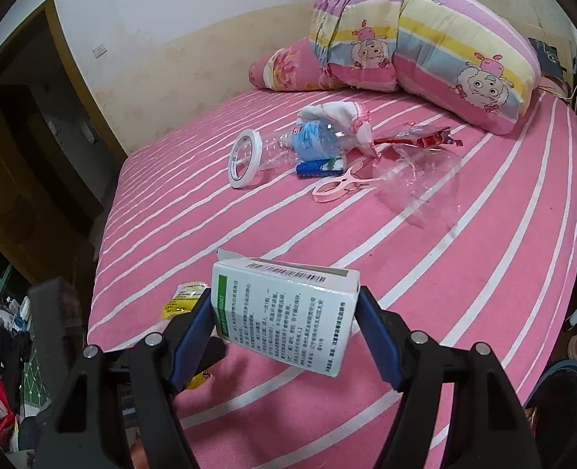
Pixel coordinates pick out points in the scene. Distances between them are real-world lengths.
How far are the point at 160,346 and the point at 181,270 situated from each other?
0.815 ft

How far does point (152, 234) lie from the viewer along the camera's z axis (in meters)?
0.384

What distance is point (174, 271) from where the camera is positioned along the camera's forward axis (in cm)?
29.8

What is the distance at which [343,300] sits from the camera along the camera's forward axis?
0.085 metres

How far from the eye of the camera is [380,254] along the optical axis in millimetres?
226

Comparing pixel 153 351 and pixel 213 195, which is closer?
pixel 153 351

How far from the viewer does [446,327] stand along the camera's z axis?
6.00 inches

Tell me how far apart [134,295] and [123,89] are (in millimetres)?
1474

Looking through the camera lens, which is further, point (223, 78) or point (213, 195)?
point (223, 78)

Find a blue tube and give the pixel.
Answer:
[320,166]

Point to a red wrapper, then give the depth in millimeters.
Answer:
[420, 138], 266 millimeters

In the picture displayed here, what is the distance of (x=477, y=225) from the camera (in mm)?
201

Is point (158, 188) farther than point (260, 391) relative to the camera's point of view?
Yes

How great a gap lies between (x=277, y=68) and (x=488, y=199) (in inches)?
35.11

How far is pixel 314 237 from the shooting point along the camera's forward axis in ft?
0.891

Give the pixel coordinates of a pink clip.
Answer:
(340, 185)

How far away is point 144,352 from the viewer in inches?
2.51

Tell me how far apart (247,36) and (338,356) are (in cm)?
182.5

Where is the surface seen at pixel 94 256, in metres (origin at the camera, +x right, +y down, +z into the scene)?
(-1.683, 0.196, 1.543)

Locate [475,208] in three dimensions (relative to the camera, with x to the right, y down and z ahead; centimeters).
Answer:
(22.0, -3.0, 21.5)
